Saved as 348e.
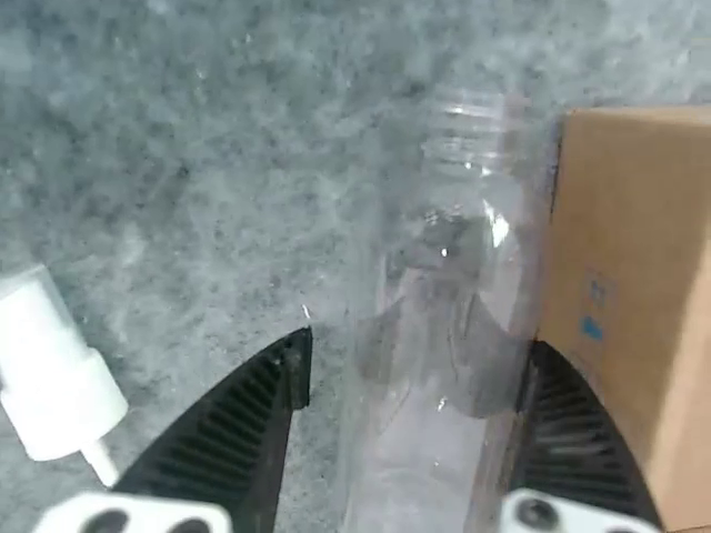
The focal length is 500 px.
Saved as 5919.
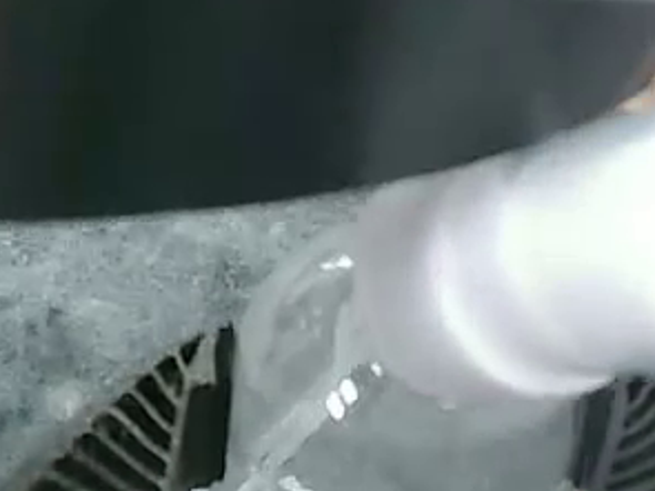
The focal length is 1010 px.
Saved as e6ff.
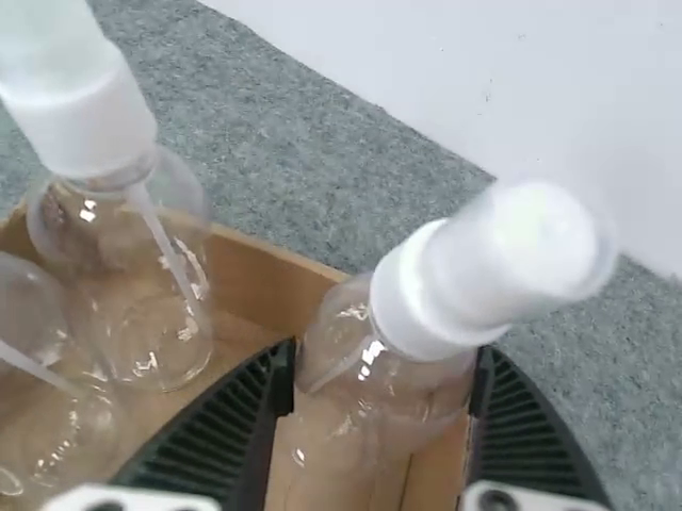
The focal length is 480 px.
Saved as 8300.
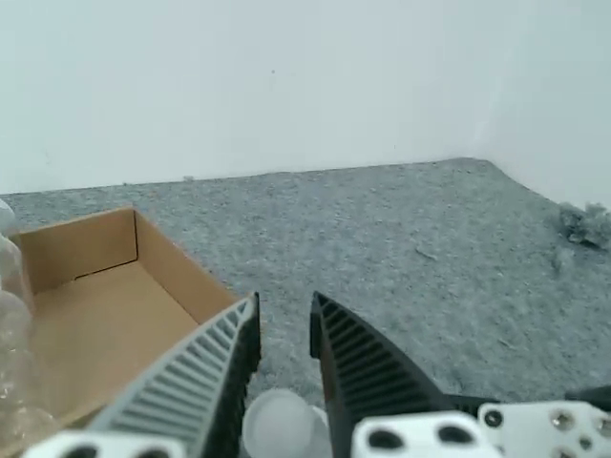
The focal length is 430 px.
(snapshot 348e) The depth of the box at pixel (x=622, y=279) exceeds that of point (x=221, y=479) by 0.032m.
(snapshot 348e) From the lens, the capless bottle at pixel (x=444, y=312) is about 0.135m away.
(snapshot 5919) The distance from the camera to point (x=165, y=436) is 0.109m.
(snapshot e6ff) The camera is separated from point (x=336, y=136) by 0.310m.
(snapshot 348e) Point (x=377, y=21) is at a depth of 0.129m.
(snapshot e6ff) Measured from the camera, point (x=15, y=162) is 0.259m away.
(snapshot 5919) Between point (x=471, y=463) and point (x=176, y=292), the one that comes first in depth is point (x=471, y=463).
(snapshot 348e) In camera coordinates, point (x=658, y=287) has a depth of 0.107m.
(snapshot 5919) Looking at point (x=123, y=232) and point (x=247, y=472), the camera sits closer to point (x=247, y=472).
